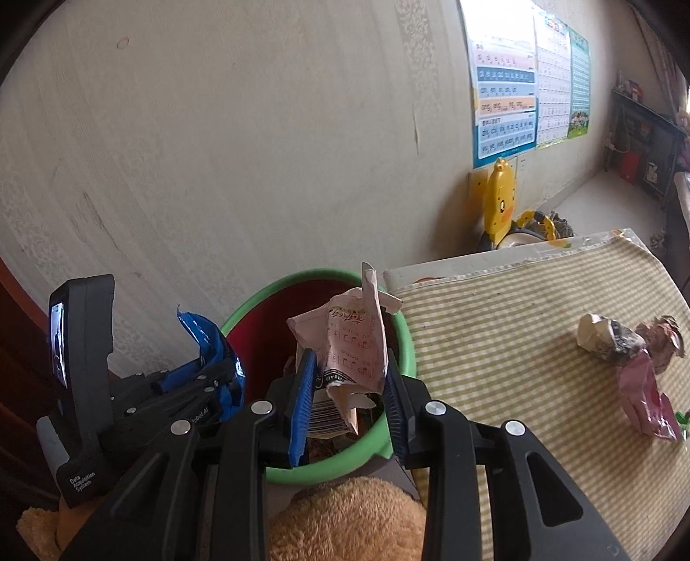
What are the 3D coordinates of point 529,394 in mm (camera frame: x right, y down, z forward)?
(178, 108, 197)

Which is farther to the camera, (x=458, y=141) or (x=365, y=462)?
(x=458, y=141)

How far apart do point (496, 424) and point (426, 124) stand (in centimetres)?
53.8

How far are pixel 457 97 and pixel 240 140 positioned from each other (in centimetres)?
46.6

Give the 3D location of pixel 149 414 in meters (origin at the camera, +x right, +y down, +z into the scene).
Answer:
(-0.103, 0.069, 0.101)

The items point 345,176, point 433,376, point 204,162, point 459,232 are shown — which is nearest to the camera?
point 433,376

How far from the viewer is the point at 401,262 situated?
2.247 ft

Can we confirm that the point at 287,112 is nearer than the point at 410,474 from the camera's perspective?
No

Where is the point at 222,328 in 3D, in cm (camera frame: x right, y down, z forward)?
(-15.6, 6.0, 31.4)

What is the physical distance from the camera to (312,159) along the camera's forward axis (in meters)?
0.421

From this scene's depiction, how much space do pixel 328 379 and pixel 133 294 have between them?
469 millimetres

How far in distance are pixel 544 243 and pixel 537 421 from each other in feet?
0.869

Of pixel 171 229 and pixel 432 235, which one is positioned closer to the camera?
pixel 171 229

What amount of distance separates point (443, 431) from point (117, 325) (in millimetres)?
588

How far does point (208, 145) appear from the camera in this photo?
325 millimetres

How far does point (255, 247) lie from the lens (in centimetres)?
46.8

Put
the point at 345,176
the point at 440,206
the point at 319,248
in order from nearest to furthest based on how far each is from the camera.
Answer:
the point at 345,176
the point at 319,248
the point at 440,206

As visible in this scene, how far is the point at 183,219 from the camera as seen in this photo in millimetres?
370

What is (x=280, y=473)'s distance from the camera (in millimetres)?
165

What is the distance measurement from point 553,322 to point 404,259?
1.521ft

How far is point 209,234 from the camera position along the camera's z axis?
1.344 ft

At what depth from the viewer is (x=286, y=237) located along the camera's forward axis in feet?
1.598

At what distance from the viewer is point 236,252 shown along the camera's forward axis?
1.493 ft
